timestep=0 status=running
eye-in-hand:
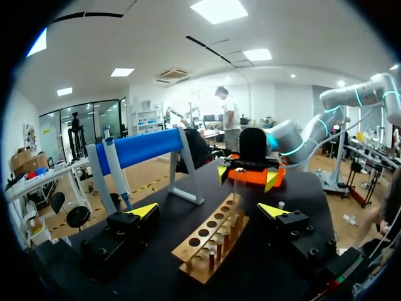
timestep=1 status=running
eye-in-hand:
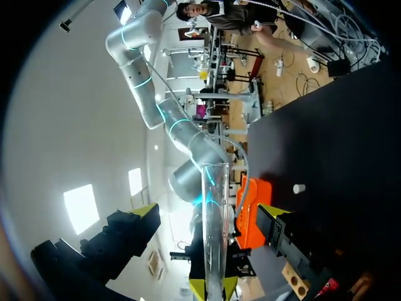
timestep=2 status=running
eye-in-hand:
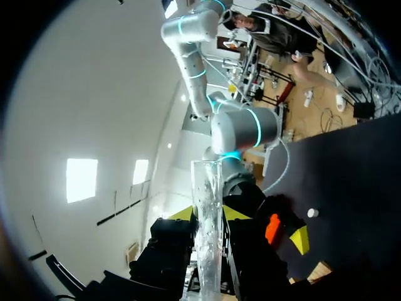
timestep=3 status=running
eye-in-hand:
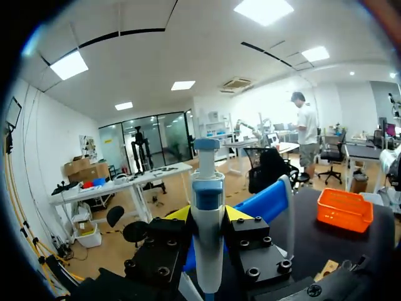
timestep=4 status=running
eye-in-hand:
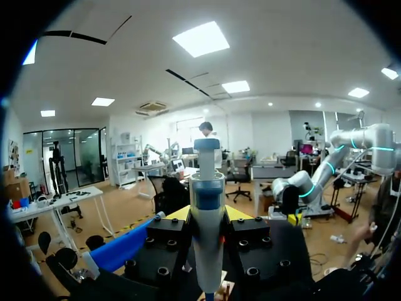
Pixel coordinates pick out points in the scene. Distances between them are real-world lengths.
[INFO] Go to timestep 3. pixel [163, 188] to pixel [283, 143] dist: 8.7 ft
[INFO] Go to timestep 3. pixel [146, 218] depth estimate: 5.5 ft
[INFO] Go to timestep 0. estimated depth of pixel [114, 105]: 14.3 ft
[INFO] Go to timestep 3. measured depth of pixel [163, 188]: 9.3 ft
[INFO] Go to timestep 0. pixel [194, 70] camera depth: 11.4 ft
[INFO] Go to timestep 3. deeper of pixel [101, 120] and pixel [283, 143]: Pixel [101, 120]
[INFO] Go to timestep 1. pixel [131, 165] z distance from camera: 9.1 ft
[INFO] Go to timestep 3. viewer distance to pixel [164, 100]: 14.4 ft
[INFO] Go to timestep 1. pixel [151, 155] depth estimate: 12.8 ft
